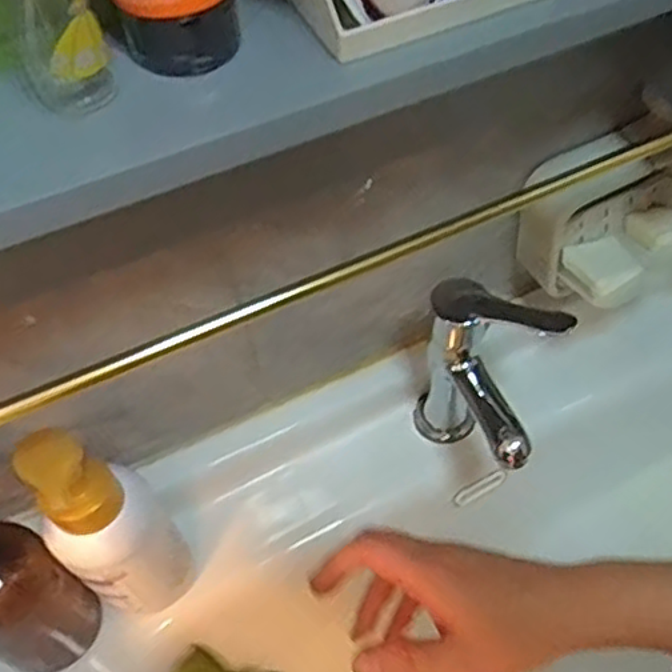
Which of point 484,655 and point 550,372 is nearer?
point 484,655

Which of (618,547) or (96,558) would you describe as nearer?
(96,558)

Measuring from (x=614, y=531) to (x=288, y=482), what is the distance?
1.026ft

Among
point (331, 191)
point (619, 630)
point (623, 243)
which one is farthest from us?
point (623, 243)

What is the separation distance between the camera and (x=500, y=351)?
0.708 metres

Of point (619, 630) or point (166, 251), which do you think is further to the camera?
point (166, 251)

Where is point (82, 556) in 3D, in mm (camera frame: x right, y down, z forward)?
(-162, 143, 521)

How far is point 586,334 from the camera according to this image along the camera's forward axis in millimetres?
683

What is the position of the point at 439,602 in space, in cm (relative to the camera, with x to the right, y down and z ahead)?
(5.2, 13.5, 38.7)

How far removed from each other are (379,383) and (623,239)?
23.1 cm

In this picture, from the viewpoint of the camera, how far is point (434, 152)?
0.577 m

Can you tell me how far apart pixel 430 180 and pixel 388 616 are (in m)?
0.312

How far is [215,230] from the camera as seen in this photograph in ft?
1.711

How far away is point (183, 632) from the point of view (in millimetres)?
672

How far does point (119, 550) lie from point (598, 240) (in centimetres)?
42.5

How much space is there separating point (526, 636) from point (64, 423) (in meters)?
0.364

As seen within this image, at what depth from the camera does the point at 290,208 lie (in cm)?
54.2

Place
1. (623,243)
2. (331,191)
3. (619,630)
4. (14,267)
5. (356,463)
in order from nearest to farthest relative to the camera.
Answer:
(619,630), (14,267), (331,191), (623,243), (356,463)

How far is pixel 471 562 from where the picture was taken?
0.395 m

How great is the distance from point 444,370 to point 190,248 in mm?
214

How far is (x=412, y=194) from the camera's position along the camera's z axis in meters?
0.592

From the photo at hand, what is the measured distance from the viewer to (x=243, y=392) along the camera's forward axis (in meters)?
0.636

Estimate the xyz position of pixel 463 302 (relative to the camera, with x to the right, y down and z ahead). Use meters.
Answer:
(0.091, -0.023, 0.558)
